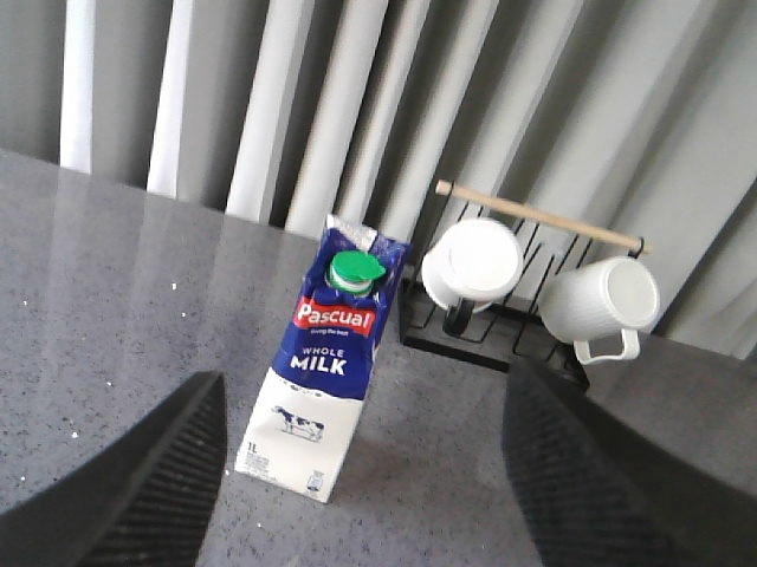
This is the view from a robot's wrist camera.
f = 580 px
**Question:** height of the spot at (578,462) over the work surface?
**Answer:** 321 mm

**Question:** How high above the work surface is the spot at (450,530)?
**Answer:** 0 mm

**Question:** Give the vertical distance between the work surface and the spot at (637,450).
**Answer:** 327 mm

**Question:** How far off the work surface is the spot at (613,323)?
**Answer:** 117 mm

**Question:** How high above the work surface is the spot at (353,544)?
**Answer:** 0 mm

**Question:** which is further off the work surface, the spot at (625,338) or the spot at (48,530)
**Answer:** the spot at (48,530)

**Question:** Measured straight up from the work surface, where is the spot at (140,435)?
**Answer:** 305 mm

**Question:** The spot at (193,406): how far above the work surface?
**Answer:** 304 mm

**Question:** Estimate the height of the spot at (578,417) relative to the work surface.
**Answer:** 324 mm

